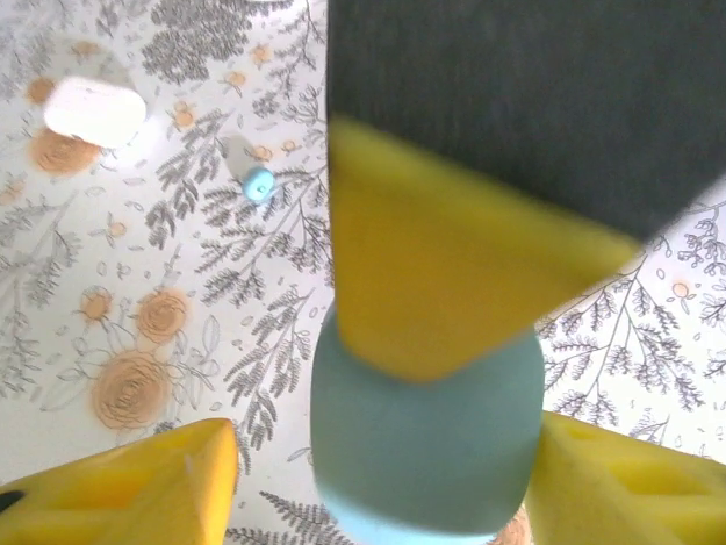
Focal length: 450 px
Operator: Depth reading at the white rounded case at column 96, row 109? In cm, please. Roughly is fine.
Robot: 28 cm
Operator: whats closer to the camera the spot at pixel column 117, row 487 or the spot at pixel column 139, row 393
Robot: the spot at pixel column 117, row 487
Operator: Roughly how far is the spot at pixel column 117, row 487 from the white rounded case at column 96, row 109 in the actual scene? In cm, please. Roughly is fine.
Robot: 29 cm
